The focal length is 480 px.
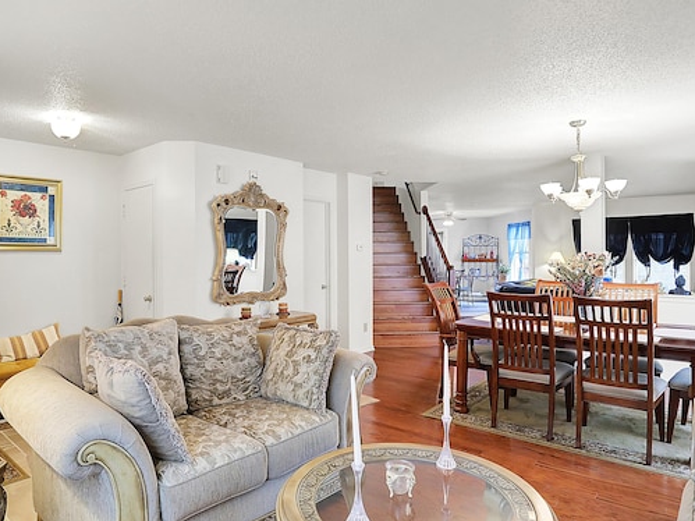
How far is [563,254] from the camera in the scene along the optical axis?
1004 cm

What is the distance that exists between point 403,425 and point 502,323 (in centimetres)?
107

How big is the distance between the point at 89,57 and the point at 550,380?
3.48m

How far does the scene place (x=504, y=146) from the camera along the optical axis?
16.1 feet

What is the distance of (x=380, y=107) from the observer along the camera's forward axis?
352 cm

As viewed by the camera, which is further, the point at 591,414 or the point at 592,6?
the point at 591,414

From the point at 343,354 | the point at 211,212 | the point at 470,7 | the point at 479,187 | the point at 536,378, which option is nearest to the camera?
the point at 470,7

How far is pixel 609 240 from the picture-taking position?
33.4 ft

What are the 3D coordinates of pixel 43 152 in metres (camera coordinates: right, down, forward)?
(-2.87, -1.02, 4.37)

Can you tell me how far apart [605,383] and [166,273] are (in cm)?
362

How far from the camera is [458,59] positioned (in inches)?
106

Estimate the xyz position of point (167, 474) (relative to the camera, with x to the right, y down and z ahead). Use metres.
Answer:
(-0.69, 0.82, 1.81)

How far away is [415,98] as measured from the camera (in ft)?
10.9

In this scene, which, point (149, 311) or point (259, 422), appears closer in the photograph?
point (259, 422)

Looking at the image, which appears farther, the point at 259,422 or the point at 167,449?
the point at 259,422

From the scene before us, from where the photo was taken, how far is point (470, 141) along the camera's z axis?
4628mm

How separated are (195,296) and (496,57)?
311 cm

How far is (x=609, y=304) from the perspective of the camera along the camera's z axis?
3.13 meters

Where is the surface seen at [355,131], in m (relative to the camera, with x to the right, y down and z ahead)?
(0.06, -1.10, 4.16)

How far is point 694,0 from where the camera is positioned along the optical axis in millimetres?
2138

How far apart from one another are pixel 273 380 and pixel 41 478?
1194 millimetres

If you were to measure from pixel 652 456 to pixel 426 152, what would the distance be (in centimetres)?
319

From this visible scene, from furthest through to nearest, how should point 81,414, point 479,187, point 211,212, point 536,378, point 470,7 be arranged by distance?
point 479,187
point 211,212
point 536,378
point 470,7
point 81,414
